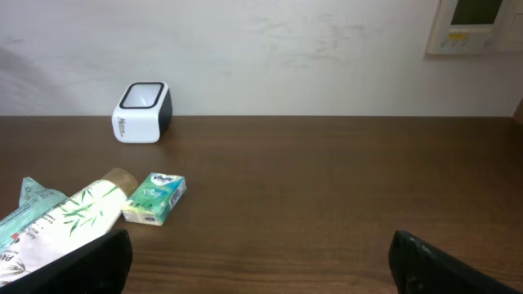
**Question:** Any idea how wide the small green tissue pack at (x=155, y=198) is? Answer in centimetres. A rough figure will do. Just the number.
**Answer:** 5

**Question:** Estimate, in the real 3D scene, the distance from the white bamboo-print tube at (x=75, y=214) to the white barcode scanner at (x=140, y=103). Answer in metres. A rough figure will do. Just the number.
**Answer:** 0.28

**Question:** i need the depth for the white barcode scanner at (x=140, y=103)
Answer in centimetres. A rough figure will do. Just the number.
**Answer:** 52

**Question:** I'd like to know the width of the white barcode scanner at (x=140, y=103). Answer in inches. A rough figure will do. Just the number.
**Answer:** 4

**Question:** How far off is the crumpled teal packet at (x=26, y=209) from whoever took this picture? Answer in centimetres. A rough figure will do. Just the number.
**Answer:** 29

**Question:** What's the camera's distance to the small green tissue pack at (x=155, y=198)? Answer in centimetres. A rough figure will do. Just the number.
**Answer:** 33

